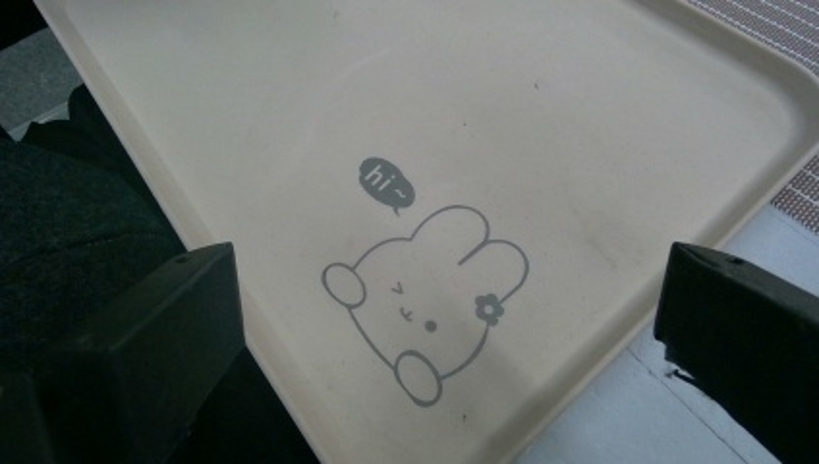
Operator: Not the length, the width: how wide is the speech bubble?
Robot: roughly 1.7 cm
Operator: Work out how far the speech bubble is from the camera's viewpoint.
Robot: roughly 19.3 cm
